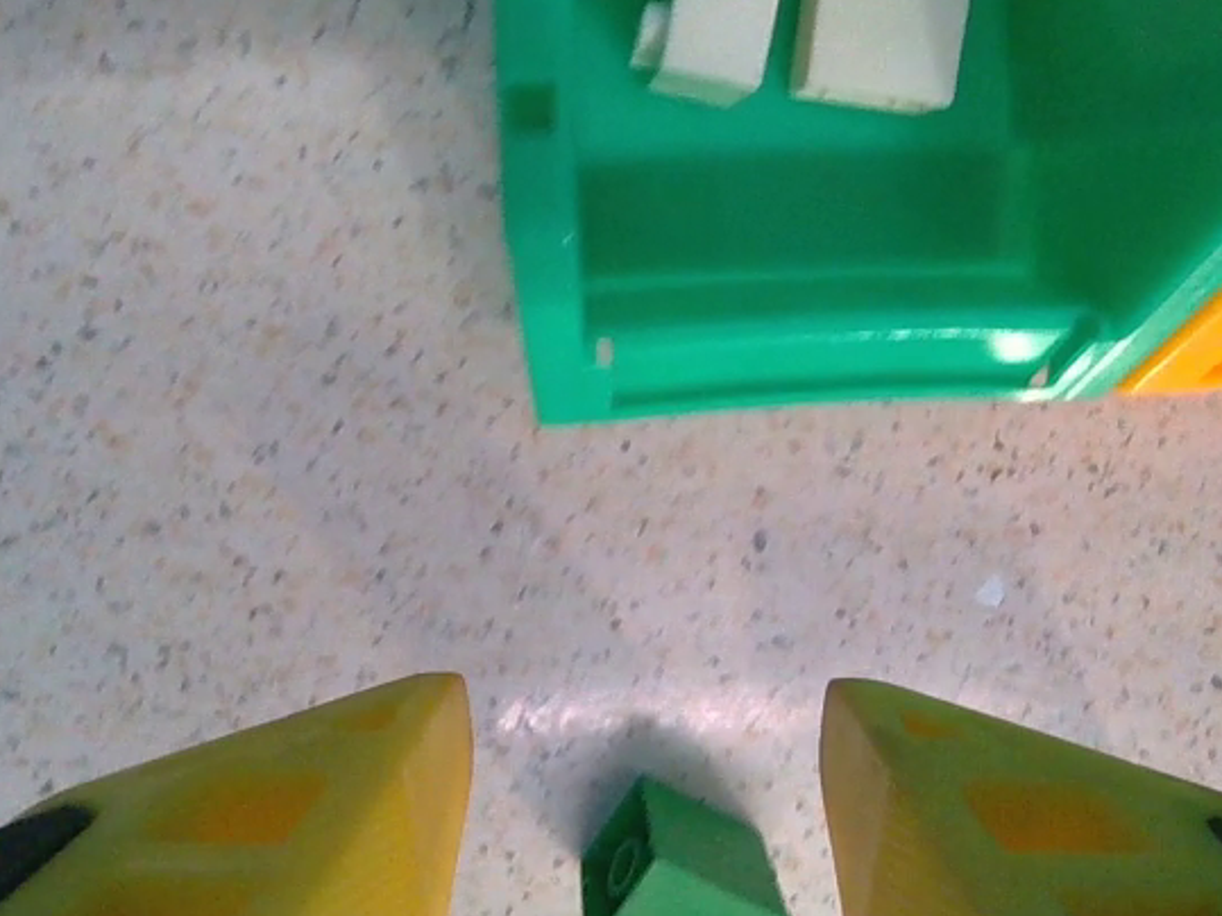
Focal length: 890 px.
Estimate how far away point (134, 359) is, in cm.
19.8
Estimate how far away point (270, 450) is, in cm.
20.4
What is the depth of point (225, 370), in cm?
20.0
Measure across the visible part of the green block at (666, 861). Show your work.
Actual size ≈ 4.7 cm
Edges: (583, 861), (767, 861)
Size in pixels = 767 - 583 = 184 px
